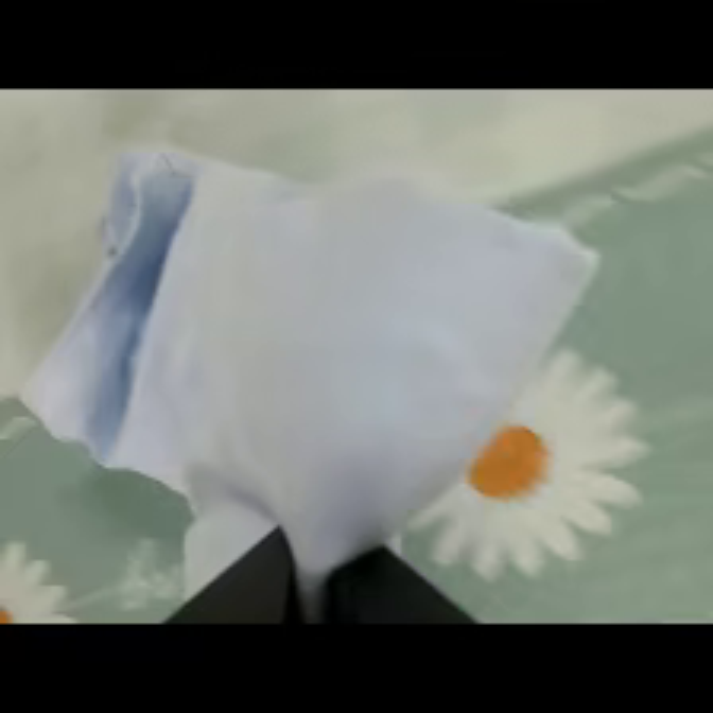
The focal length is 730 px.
Guess how far the surface at (30, 198) is from the lens. Use meters. Just the number.
0.435

What's the range from the camera to the surface at (596, 303) in meters? Just the number.
0.346

The surface at (23, 167) is how far from the camera in meters? Just the number.
0.436

Let me know the depth of the surface at (103, 192). Use meters. Just the number.
0.419

Give the depth of the surface at (504, 571) relative to the camera. Use meters. Just the number.
0.358

Estimate, in the real 3D scene, the distance from the surface at (30, 198) to the surface at (23, 167). Use meters. Just the number.
0.020

